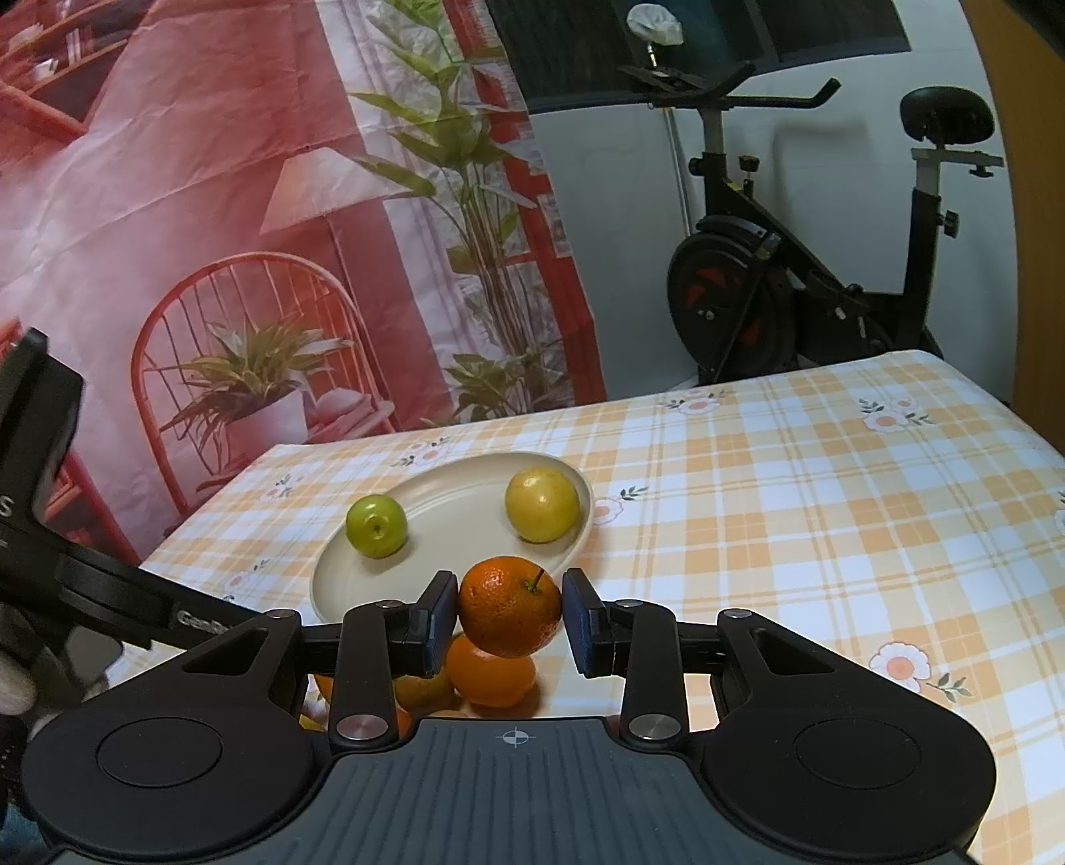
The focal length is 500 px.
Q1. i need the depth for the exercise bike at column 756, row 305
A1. 111.7 cm

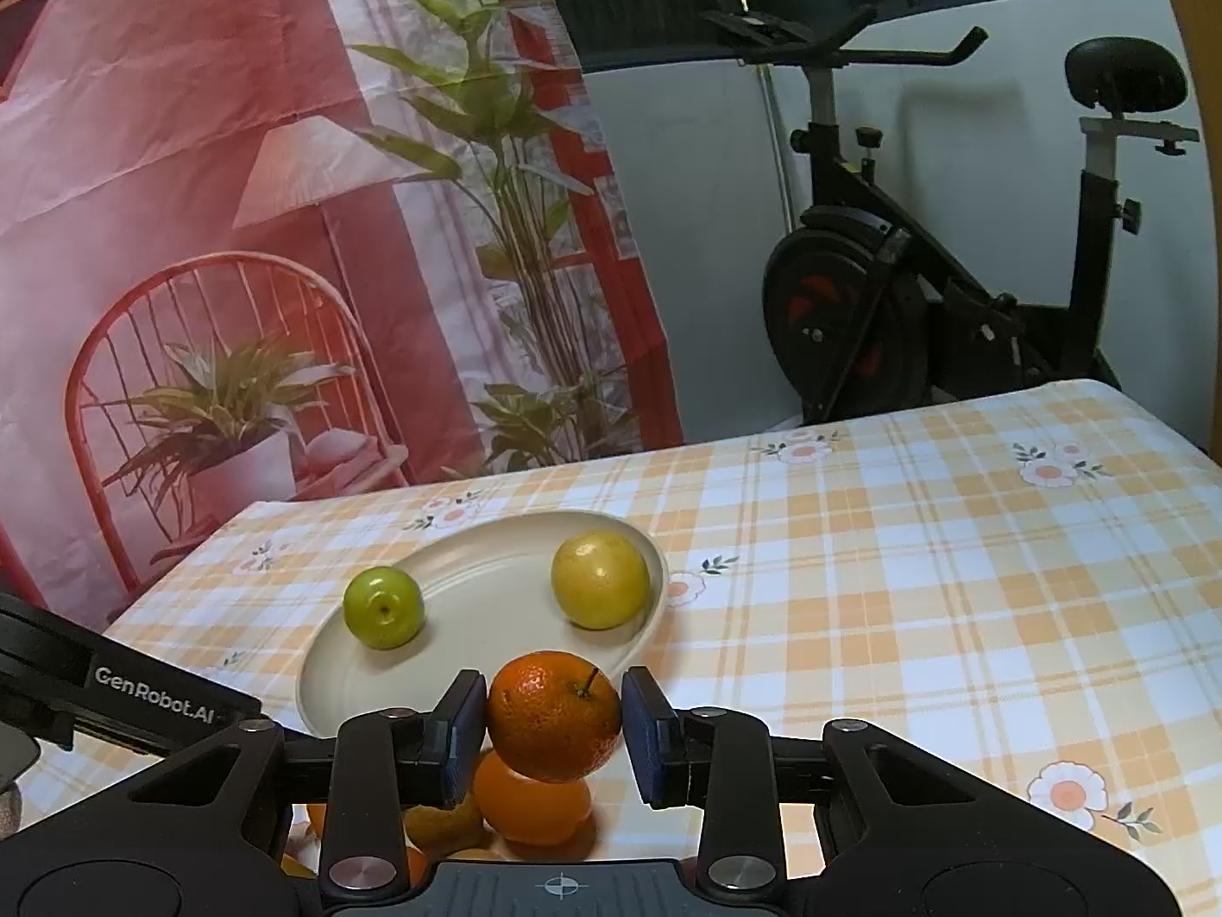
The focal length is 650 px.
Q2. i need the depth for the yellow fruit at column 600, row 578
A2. 29.4 cm

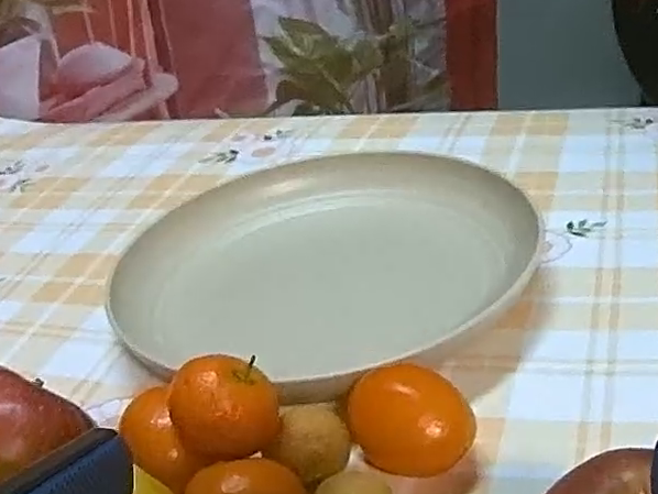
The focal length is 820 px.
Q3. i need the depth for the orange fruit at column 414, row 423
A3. 25.6 cm

